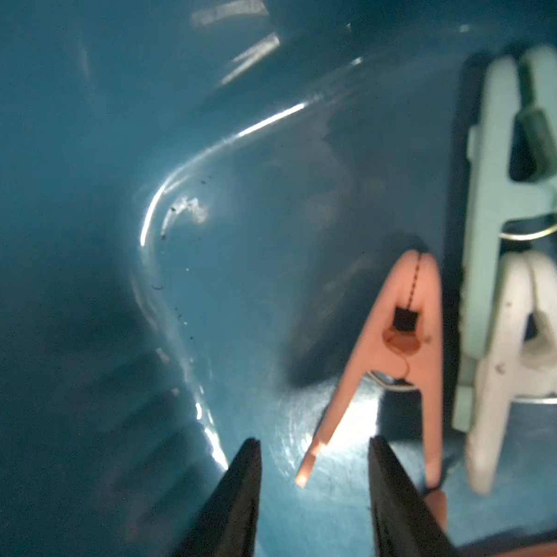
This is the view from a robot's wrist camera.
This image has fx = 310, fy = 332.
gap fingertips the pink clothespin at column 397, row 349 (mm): 41
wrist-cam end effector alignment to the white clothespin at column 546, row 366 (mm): 48 right, 42 up
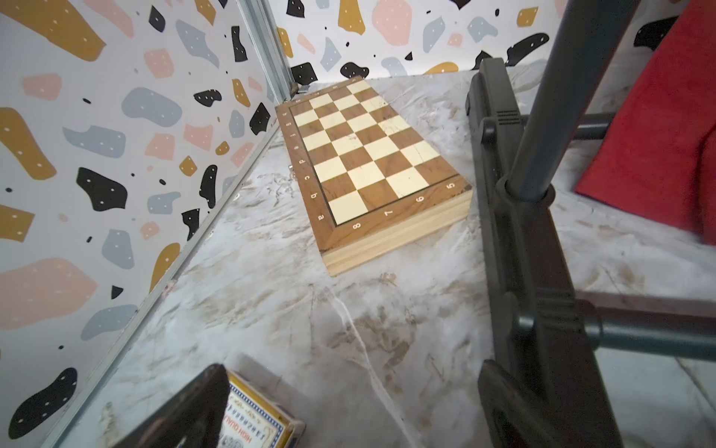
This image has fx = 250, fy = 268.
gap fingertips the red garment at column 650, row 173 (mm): 248
